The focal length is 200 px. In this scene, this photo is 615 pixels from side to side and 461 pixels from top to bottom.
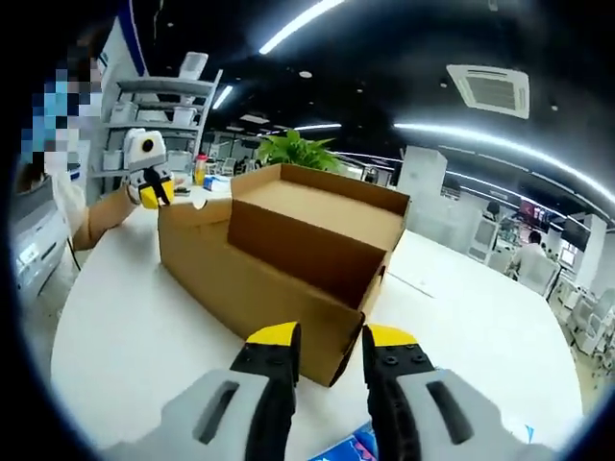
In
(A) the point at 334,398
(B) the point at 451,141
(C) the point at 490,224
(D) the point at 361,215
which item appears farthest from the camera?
(B) the point at 451,141

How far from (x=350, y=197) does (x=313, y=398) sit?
1.146ft

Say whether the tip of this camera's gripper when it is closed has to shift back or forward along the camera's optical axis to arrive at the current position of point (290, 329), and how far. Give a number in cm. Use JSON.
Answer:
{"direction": "back", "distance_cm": 3.1}

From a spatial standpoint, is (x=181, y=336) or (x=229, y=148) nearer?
(x=181, y=336)

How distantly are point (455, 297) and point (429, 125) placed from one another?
4.004 metres

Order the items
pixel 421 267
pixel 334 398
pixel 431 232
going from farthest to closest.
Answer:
pixel 431 232, pixel 421 267, pixel 334 398

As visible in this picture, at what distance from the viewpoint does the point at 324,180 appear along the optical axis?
414 millimetres

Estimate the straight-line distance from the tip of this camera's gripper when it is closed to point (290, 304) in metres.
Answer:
0.036

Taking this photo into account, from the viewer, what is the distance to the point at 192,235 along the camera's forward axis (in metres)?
0.175

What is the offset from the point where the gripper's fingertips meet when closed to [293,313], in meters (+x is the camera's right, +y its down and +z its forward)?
(-0.033, 0.001, 0.007)

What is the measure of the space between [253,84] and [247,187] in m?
4.265

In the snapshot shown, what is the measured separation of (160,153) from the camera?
0.244 metres

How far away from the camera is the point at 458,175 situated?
4434 mm

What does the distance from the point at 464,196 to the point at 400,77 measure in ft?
12.315

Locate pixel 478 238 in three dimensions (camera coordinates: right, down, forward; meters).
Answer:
(1.748, 0.050, 1.812)

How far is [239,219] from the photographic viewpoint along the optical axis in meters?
0.341

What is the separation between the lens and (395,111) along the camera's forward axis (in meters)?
3.237

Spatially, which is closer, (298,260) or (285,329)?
(285,329)

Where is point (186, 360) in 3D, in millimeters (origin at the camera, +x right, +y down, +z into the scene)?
(-119, 109, 118)

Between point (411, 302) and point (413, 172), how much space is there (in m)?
5.219

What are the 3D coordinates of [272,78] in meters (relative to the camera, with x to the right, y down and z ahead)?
(-0.965, -2.917, 2.855)

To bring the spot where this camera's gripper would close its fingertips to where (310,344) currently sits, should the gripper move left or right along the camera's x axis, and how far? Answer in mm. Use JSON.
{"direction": "left", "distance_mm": 21}

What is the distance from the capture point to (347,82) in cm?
266.1

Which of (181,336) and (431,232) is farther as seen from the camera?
(431,232)

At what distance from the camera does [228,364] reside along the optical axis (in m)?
0.134

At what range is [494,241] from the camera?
171.7 cm

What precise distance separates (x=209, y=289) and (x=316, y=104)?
4683 millimetres
